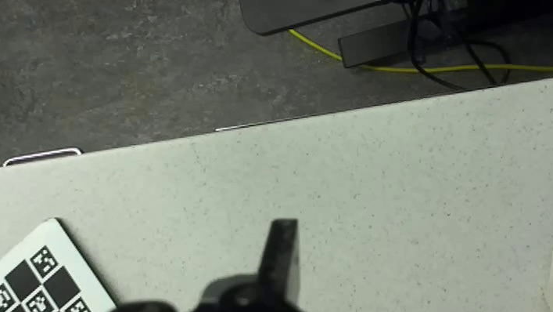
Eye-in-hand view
From the camera's point of view, which is nearer: the counter at (x=385, y=186) or the point at (x=9, y=12)? the counter at (x=385, y=186)
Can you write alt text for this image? A pale speckled work surface seen from above, with a dark grey floor and some cables beyond its edge.
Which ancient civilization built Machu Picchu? Machu Picchu was built by the Inca in the 15th century.
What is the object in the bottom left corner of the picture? It's a white board printed with a black-and-white checkered marker pattern.
what is distance between the counter at (x=385, y=186) and the point at (x=543, y=24) 0.98 metres
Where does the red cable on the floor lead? The cable is yellow, not red.
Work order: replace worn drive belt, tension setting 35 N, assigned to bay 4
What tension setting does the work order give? 35 N
